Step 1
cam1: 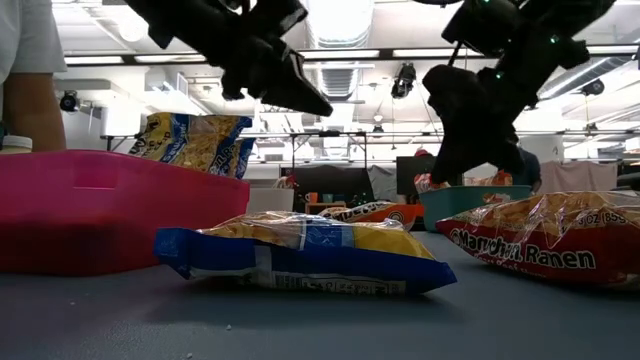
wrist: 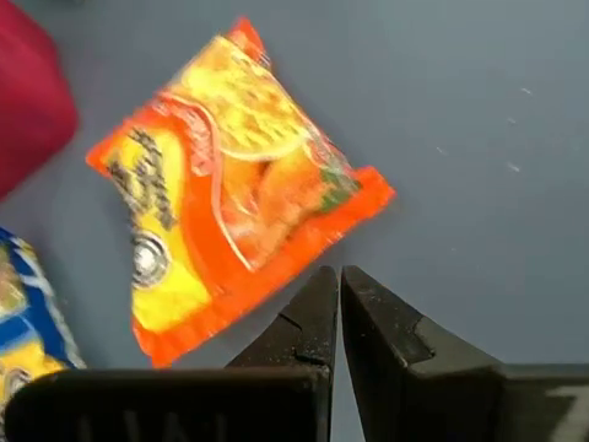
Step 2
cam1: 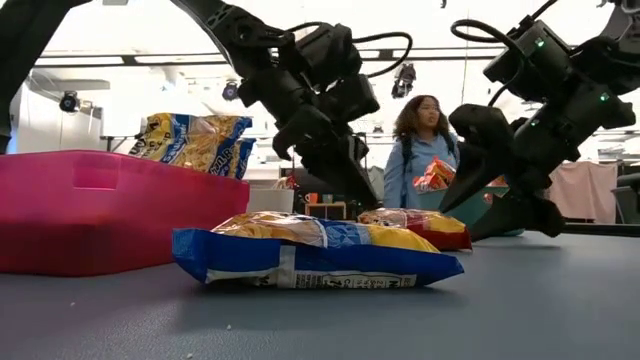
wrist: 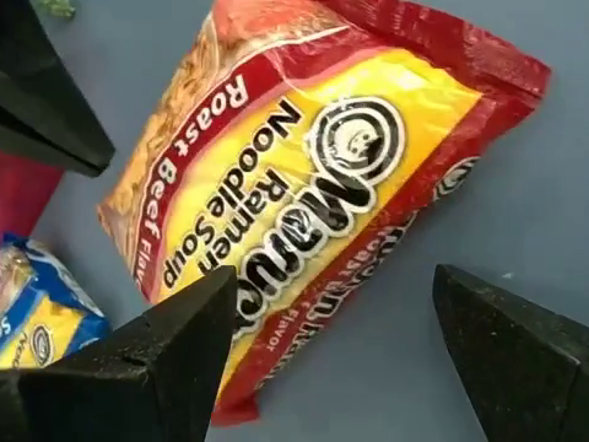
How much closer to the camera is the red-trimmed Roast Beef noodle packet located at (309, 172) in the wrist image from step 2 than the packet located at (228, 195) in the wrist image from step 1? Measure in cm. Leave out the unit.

5.8

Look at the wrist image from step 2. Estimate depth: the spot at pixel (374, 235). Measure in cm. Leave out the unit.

10.6

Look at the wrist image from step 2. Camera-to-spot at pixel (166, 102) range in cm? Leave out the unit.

14.7

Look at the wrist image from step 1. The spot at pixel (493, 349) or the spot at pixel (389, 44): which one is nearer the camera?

spot at pixel (493, 349)

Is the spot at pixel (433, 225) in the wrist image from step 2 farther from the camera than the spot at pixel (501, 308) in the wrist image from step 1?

No.

